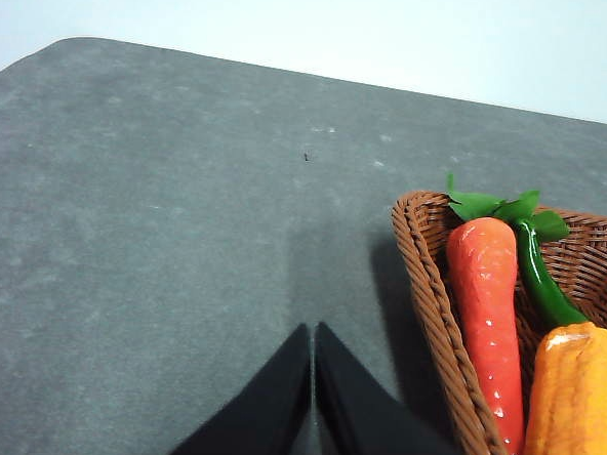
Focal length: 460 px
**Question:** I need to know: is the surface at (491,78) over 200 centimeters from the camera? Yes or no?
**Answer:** No.

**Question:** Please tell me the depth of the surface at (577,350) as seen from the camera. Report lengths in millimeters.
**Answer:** 225 millimeters.

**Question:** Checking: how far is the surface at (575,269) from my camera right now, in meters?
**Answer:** 0.332 meters.

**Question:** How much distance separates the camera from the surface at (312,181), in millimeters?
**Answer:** 441 millimeters.

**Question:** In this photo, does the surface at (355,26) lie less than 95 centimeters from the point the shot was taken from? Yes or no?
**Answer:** Yes.

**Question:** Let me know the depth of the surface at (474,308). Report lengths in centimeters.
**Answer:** 25.6 centimeters.

